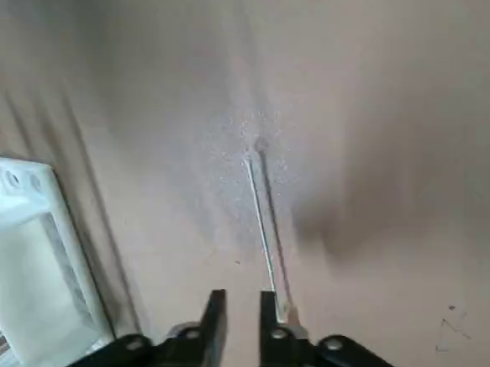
left or right from the fingertips to the rack @ x=25, y=259 - Left.
fingertips to the rack @ x=25, y=259 along approach axis - 121 millimeters.
pre-approach TCP alignment for the brush @ x=263, y=217 - Right by 9 millimeters, then up by 38 millimeters.
